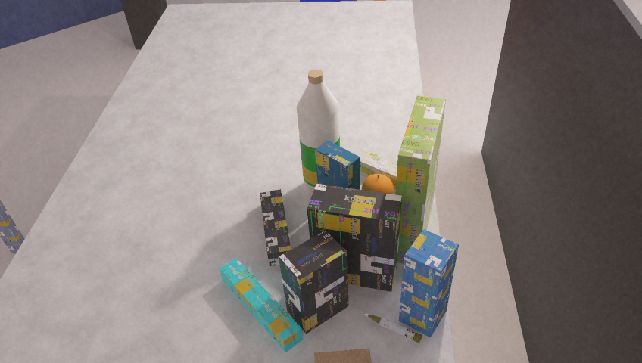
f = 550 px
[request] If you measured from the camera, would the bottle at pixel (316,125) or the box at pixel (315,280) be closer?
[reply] box
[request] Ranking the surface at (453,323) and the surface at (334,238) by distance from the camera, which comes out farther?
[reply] surface at (453,323)
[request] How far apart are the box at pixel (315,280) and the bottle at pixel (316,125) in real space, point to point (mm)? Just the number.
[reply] 341
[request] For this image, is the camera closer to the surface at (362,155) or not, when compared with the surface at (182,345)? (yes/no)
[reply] no
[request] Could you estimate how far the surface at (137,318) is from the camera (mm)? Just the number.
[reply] 1053
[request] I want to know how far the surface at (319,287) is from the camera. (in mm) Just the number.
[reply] 947
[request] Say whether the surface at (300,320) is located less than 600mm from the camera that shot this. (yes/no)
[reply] no
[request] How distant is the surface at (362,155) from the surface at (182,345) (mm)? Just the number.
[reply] 591
